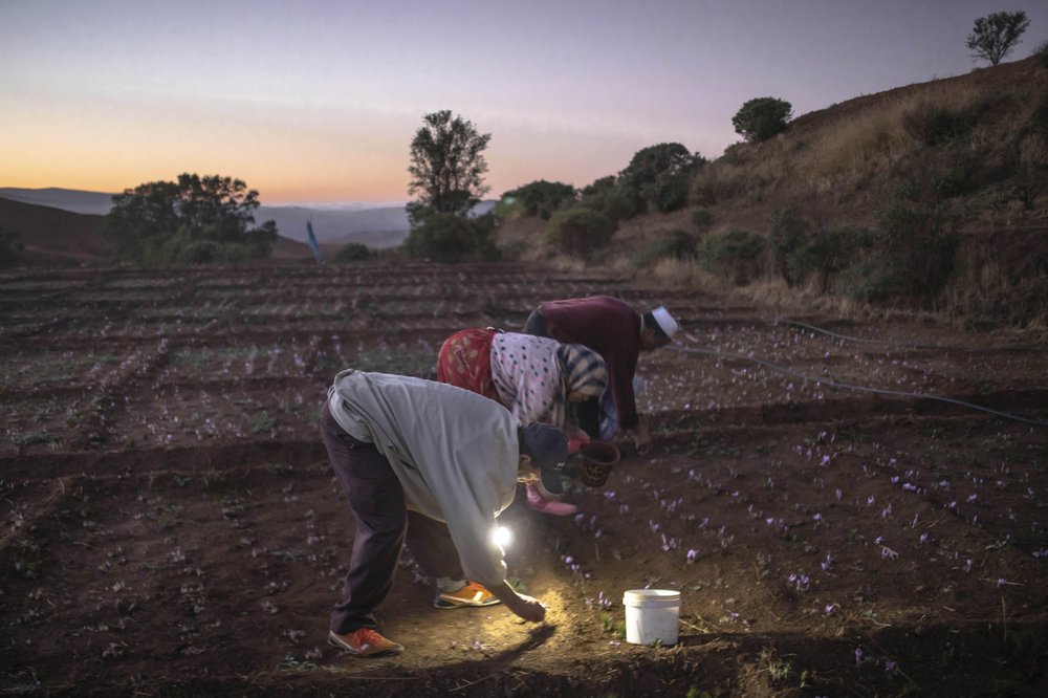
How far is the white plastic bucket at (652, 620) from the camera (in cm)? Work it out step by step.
Edges: (624, 616), (680, 616)
Physical size ~ 26.1 cm
Size in the image = 680 - 624 = 56 px
Focal length ~ 680 px
Depth = focal length * physical size / size in the image = 680 * 26.1 / 56 = 316.9 cm
